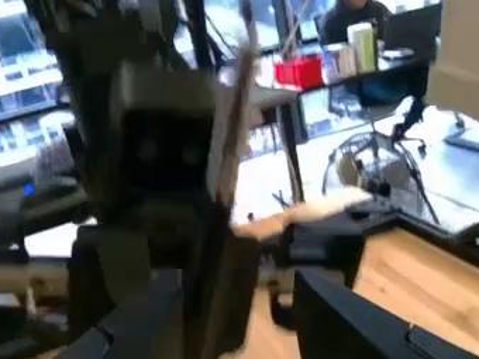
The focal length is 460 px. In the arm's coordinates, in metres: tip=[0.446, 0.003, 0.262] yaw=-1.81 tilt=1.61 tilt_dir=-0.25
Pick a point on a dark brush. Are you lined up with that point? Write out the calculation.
Dark brush: at (207, 258)
Where the gripper would land, going straight down: below the image
Error right in the image ≈ -0.013 m
Error up in the image ≈ 0.062 m
Image right, in the arm's axes = (cos(yaw), sin(yaw)) = (cos(-1.81), sin(-1.81)) = (-0.237, -0.972)
Image up, in the arm's axes = (-sin(yaw), cos(yaw)) = (0.972, -0.237)
Move = error right × image right + error up × image up = -0.013 × (-0.237, -0.972) + 0.062 × (0.972, -0.237) = (0.063, -0.002) m
Goal = tip + move = (0.446, 0.003) + (0.063, -0.002) = (0.509, 0.001) m
Distance to move = √(0.063² + (-0.002)²) = 0.063 m
Lined up (within 0.02 m)? 0.063 ≥ 0.02, so no
